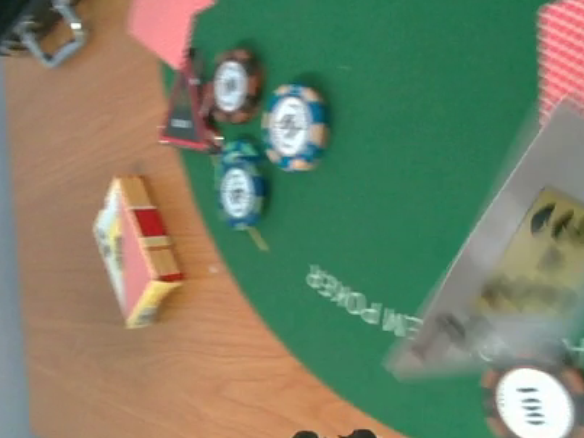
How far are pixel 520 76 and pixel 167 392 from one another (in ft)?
1.080

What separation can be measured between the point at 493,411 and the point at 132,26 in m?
0.365

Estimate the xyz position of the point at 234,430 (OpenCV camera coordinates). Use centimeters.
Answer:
(-3.6, 13.1, 34.7)

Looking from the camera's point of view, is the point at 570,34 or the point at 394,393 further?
the point at 394,393

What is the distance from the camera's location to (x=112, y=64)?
1.517 feet

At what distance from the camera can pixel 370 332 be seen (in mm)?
251

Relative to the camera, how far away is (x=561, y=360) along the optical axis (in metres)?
0.178

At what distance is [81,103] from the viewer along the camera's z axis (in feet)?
1.693

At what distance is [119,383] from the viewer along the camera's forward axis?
1.582 feet

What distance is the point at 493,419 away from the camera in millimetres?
195

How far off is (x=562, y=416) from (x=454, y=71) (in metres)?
0.129

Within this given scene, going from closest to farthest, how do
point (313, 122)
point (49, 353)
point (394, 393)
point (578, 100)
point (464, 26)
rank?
point (578, 100) → point (464, 26) → point (394, 393) → point (313, 122) → point (49, 353)

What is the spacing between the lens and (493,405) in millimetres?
195

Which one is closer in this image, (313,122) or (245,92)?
(313,122)

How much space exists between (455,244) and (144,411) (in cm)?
32.6

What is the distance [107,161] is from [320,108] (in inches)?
10.56

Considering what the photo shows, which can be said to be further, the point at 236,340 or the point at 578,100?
the point at 236,340

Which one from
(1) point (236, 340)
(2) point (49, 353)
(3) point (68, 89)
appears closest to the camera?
(1) point (236, 340)

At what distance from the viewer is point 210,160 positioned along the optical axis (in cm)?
35.0

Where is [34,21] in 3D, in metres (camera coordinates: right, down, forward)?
(-0.228, -0.175, 0.531)

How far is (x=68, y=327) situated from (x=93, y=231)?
12.7 cm

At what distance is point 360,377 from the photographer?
257mm

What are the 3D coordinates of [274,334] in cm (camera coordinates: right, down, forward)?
(-0.9, 6.3, 30.7)
